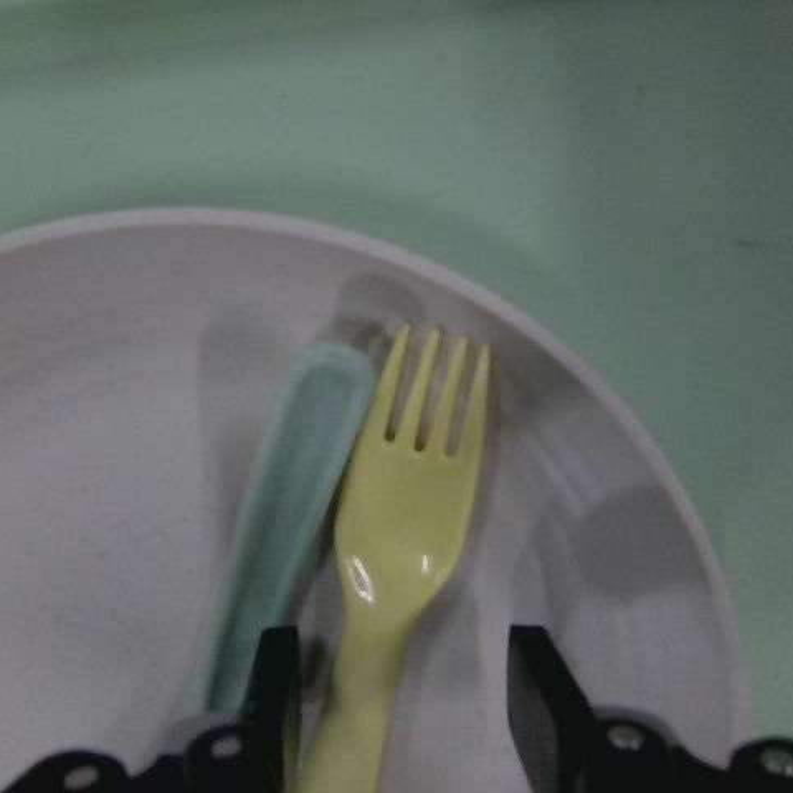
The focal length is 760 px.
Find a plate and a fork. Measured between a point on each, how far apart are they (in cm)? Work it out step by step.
Plate: pixel (42, 412), depth ≈ 14.7 cm
Fork: pixel (405, 503), depth ≈ 14.9 cm
Offset across the image ≈ 7.2 cm
Depth offset = 14.9 - 14.7 = 0.2 cm
Distance = sqrt(offset across the image^2 + depth offset^2) = sqrt(7.2^2 + 0.2^2) = 7.2 cm
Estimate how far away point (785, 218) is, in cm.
15.5
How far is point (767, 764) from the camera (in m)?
0.103
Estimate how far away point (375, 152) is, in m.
0.150
